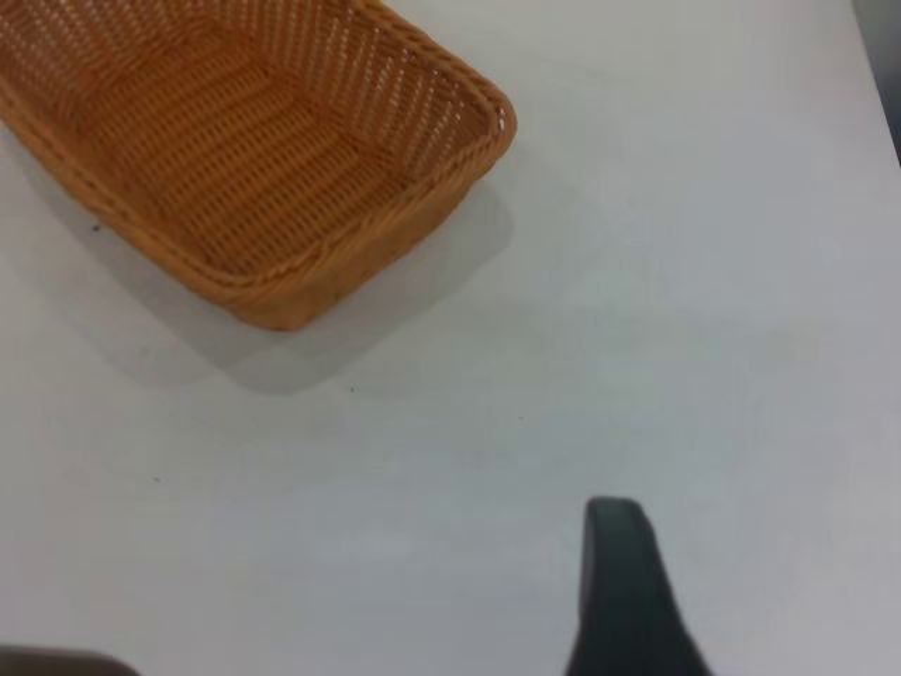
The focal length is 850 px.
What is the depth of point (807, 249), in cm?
52.8
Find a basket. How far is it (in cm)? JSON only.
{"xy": [273, 147], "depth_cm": 54.4}
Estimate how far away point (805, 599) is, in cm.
42.3
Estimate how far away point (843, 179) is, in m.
0.556
